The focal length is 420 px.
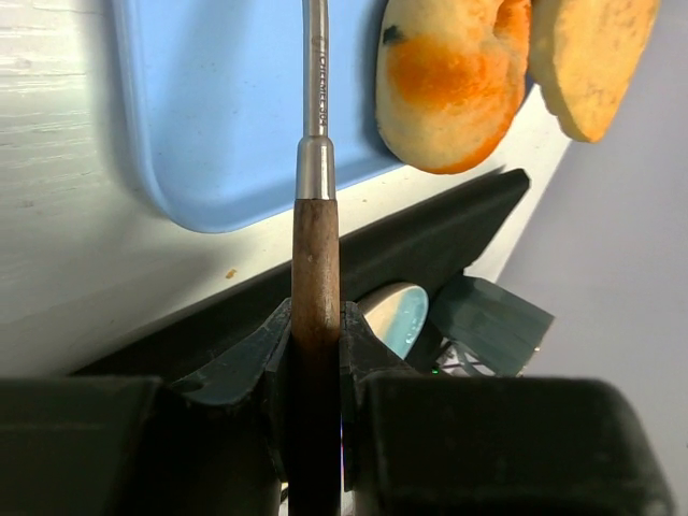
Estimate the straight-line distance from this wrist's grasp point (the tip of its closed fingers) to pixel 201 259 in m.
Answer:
0.051

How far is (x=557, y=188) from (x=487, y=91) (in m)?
0.650

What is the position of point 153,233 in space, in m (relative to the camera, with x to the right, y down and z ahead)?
(-0.060, -0.009, 0.138)

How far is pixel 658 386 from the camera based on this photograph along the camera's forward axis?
0.742 meters

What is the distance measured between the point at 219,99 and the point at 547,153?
1.727 feet

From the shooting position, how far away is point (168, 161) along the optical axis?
0.413ft

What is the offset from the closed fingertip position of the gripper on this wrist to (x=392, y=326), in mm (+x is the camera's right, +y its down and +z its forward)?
(54, 38, 212)

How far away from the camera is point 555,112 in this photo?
11.09 inches

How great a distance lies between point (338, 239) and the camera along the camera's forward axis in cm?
11.0

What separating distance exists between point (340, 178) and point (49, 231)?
11.3 centimetres

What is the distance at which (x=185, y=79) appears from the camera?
11.6cm

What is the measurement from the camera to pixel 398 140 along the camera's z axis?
18.7cm

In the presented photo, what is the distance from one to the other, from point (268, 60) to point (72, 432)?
0.127m

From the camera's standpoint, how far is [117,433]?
4.1 cm

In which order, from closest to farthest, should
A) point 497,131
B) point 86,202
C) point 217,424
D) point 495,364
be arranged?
point 217,424
point 86,202
point 497,131
point 495,364

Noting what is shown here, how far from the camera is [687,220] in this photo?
635 millimetres

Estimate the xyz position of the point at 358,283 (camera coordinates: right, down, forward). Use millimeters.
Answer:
(14, 13, 252)

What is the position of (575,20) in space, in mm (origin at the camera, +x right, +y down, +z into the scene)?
(136, -137, 237)

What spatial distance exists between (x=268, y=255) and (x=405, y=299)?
177 millimetres

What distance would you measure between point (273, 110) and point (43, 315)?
0.319 feet

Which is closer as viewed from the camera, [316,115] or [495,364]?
[316,115]

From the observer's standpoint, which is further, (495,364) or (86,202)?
(495,364)

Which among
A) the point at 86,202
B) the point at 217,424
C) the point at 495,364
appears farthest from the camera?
the point at 495,364

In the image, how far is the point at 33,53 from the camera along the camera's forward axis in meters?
0.089

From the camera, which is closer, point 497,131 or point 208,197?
point 208,197

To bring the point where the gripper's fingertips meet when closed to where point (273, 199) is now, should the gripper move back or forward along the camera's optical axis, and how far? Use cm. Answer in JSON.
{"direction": "forward", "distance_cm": 1.9}

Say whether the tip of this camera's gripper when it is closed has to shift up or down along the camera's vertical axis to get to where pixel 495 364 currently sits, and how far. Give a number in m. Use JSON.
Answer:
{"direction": "down", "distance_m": 0.088}
